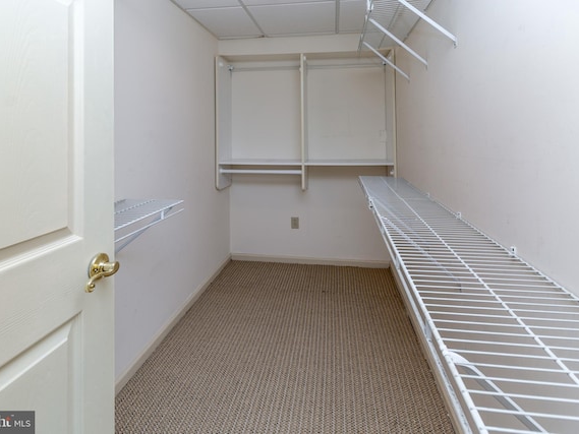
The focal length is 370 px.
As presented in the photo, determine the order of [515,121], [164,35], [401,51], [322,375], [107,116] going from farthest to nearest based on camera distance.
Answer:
[401,51], [164,35], [322,375], [515,121], [107,116]

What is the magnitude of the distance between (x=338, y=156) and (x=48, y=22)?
3.07 m

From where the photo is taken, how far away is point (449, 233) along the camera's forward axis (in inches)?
55.7

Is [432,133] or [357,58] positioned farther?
[357,58]

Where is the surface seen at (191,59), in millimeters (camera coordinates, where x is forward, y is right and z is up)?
(2732, -715, 1155)

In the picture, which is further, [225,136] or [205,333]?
[225,136]

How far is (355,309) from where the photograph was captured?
2.72 metres

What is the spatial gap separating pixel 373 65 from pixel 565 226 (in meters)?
2.94

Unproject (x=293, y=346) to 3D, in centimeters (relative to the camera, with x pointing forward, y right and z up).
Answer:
(222, 2, -77)

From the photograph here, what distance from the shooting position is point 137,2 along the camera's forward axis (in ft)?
6.53

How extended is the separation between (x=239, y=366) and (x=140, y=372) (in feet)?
1.69

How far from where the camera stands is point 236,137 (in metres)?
3.75

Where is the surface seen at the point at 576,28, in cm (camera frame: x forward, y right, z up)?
(86, 66, 44)

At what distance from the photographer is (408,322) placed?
2.49 meters

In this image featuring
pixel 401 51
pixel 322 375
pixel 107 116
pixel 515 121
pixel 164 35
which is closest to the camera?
pixel 107 116

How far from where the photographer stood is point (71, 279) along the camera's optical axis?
31.9 inches

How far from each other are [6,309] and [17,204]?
184 mm

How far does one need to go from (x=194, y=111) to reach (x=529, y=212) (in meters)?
2.37

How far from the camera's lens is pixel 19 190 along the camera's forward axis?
68 centimetres

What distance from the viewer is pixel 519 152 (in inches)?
45.2

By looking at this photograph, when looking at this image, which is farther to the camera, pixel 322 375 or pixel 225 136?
pixel 225 136

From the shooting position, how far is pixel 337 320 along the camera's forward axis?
2.55 metres

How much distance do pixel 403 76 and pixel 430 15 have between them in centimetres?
74
